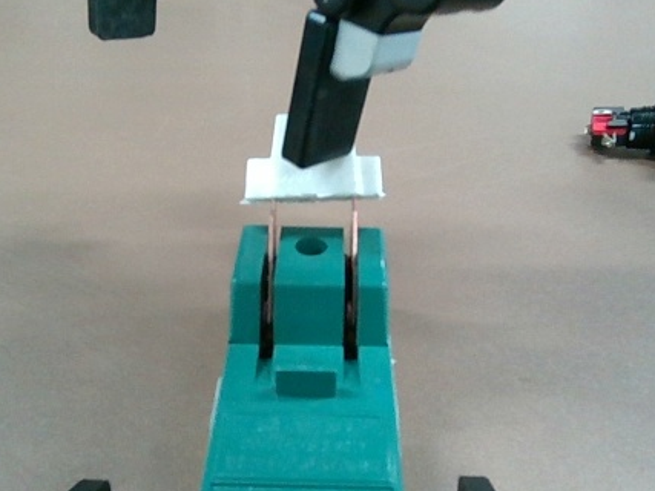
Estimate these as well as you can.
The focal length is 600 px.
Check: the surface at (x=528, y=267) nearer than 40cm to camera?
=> Yes
